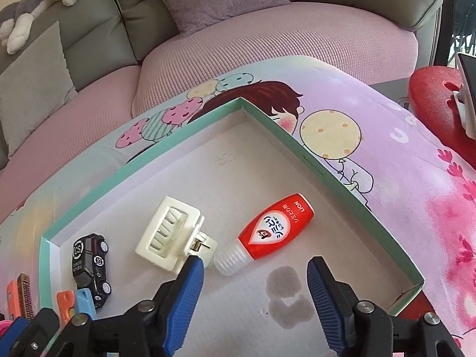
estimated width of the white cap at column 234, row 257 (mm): 17
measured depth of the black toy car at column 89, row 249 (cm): 18
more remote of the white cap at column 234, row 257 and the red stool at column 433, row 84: red stool
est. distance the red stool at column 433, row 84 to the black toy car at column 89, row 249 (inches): 19
